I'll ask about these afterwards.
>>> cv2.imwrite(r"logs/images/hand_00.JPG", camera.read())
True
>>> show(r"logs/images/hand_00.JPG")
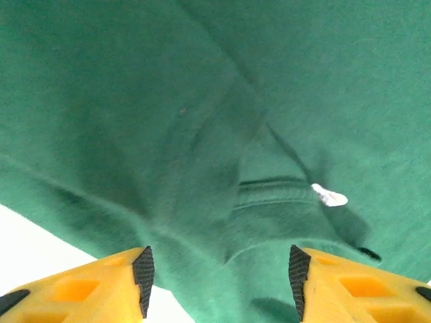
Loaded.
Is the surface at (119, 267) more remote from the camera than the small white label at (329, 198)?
no
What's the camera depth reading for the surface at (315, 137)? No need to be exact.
approx. 15 cm
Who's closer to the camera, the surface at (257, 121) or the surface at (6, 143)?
the surface at (6, 143)
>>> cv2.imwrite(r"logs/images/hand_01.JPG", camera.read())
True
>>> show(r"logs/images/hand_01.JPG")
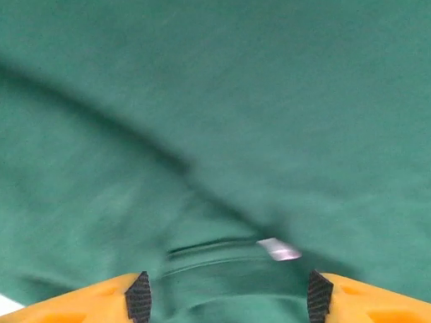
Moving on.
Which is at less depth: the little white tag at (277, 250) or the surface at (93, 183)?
the surface at (93, 183)
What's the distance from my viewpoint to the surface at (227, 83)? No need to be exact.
approx. 17 cm
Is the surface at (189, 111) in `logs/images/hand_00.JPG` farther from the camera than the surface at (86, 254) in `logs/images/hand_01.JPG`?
no
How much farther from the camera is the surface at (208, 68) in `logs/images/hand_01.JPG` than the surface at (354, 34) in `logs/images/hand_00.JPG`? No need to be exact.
3 cm
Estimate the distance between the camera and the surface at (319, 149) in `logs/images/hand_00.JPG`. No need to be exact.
approx. 15 cm
